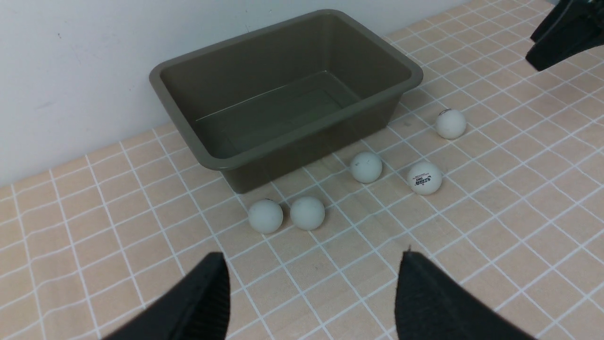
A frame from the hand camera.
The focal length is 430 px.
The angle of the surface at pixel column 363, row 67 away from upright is 9°.
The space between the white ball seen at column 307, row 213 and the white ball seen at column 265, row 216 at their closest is 1.1 centimeters.
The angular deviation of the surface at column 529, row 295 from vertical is 90°.
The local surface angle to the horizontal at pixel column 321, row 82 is 0°.
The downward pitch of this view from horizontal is 47°.
